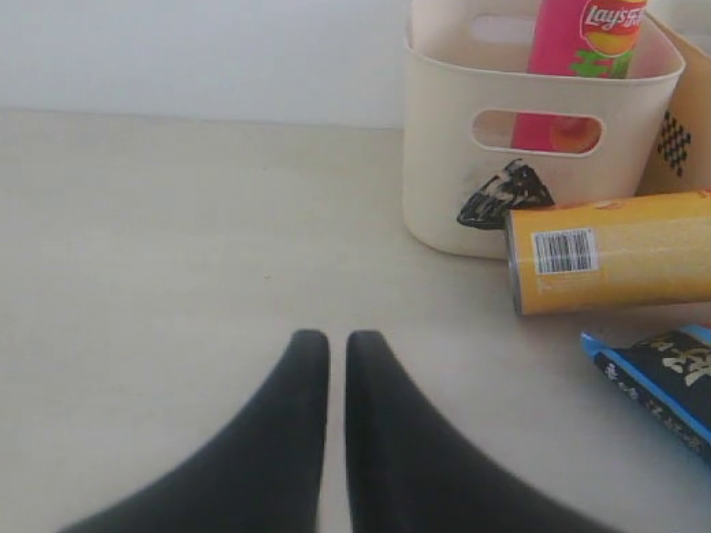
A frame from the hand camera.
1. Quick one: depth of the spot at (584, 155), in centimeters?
Looks like 41.3 cm.
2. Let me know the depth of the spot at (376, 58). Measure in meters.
That's 0.645 m.
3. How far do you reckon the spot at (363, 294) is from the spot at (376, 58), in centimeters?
Straight line: 29.7 cm.
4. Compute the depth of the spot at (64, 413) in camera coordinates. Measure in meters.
Roughly 0.360 m from the viewpoint.
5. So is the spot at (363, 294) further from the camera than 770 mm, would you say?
no
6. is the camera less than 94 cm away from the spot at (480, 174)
yes
